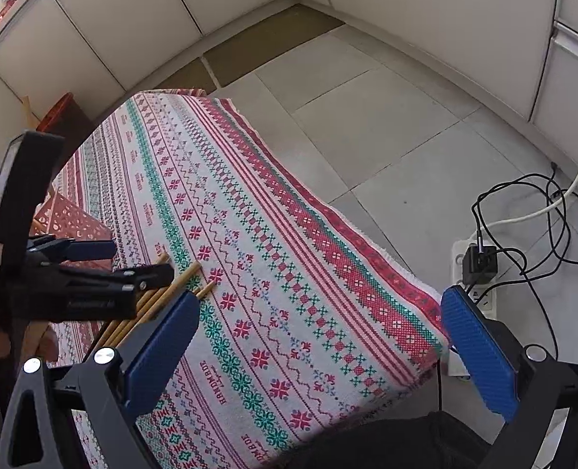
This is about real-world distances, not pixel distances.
What's the straight distance from point x=289, y=10 over to point x=407, y=138? Reply in plain English.
Answer: Straight-line distance, point x=289, y=10 to point x=407, y=138: 91.2cm.
If I'm looking through this camera, how far away is point x=494, y=437? Reply in plain English.
Answer: The scene depth at point x=494, y=437 is 29.1cm.
Where along the depth axis is point x=414, y=285, counting from the camera? Reply in plain English.
Answer: The estimated depth of point x=414, y=285 from the camera is 21.2cm.
